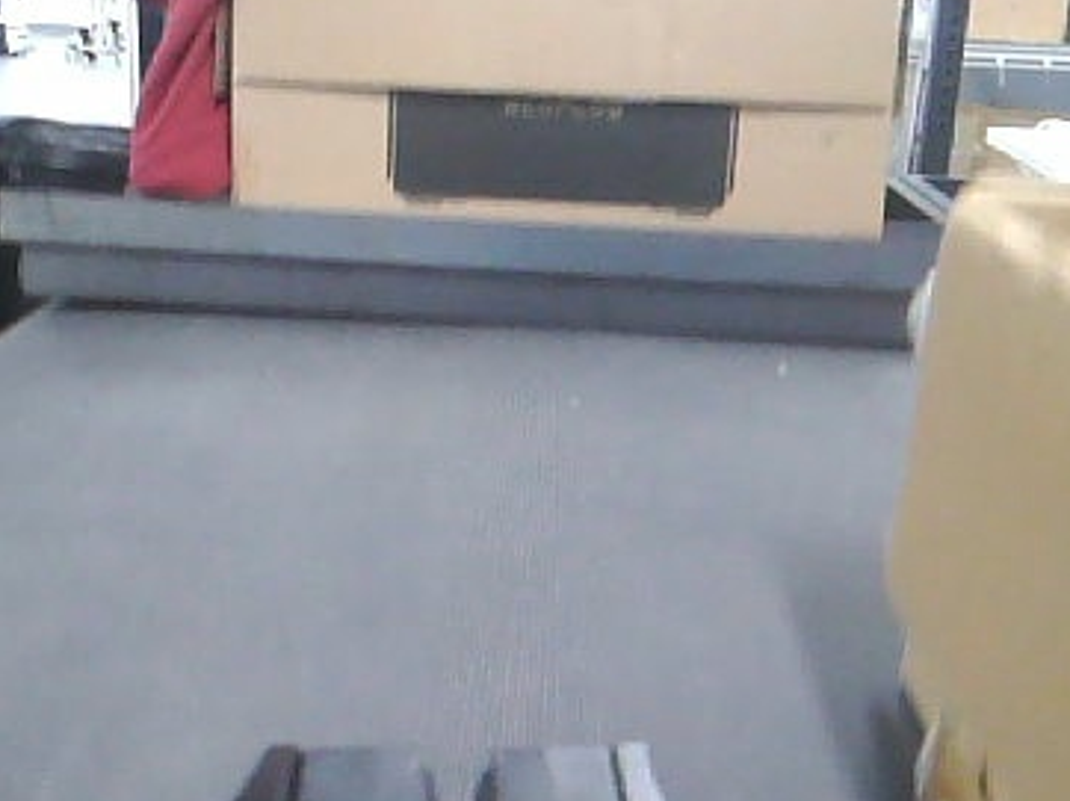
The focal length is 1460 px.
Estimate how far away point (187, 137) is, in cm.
100.9
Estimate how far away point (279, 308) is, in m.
1.04
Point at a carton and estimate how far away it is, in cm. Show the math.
Location: (654, 63)
Opposite edges: (231, 40), (898, 77)
Size in the image = √((898 - 231)² + (77 - 40)²) = 668 px
Real size ≈ 45.2 cm
Depth = focal length × real size / size in the image = 1460 × 45.2 / 668 = 98.8 cm
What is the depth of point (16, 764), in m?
0.49
